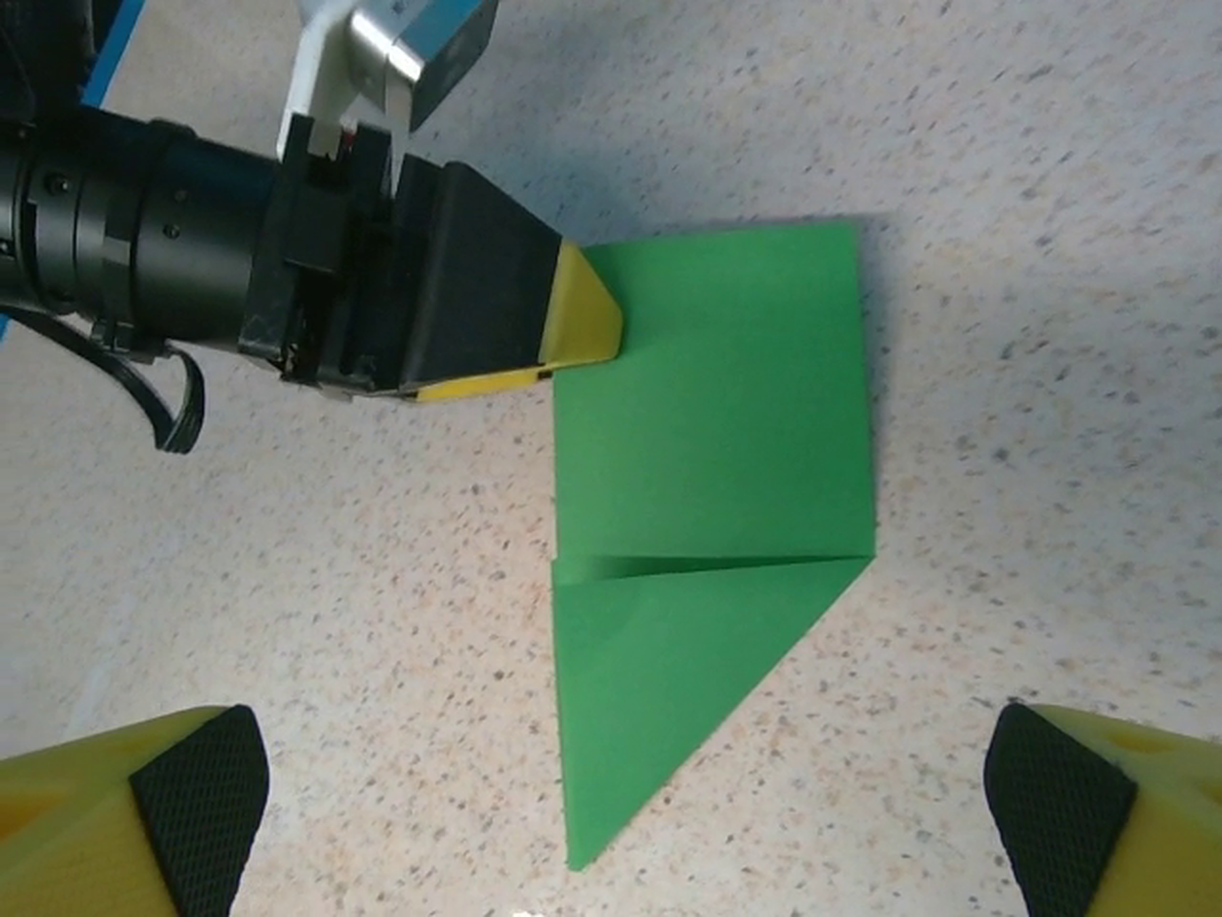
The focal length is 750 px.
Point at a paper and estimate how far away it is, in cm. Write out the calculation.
Pixel: (715, 476)
Endpoints: (558, 553), (873, 538)
Apparent span = sqrt((873 - 558)**2 + (553 - 538)**2) = 315 px
Physical span ~ 9.8 cm
Distance from the camera = focal length * physical span / apparent span = 750 * 9.8 / 315 = 23.3 cm
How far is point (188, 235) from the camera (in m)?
0.186
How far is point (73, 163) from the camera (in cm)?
18.1
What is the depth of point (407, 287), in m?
0.196
